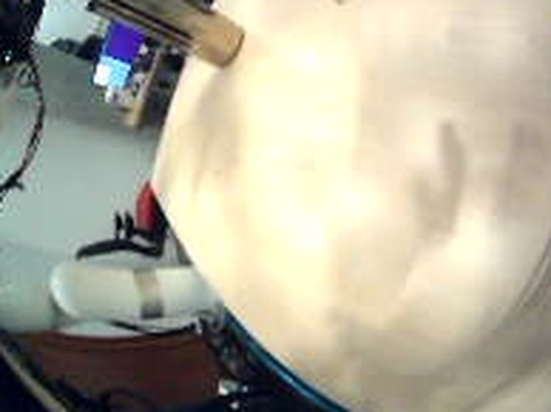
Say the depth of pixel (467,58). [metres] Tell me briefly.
About 0.088 m.

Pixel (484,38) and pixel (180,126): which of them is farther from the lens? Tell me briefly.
Pixel (180,126), by depth.

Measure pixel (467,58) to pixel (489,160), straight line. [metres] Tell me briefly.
Around 0.080 m.

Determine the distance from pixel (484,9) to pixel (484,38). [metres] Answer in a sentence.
I get 0.031 m.

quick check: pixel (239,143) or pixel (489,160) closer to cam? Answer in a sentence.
Pretty sure it's pixel (489,160).

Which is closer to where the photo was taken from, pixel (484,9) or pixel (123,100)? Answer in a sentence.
Pixel (484,9) is closer.

